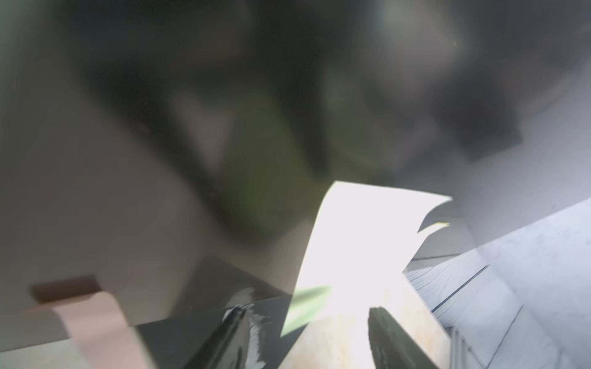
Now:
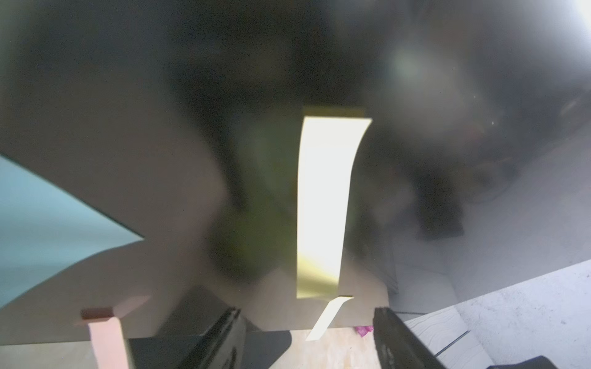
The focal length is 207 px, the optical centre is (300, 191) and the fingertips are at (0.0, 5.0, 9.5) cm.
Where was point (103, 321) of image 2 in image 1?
[81, 301]
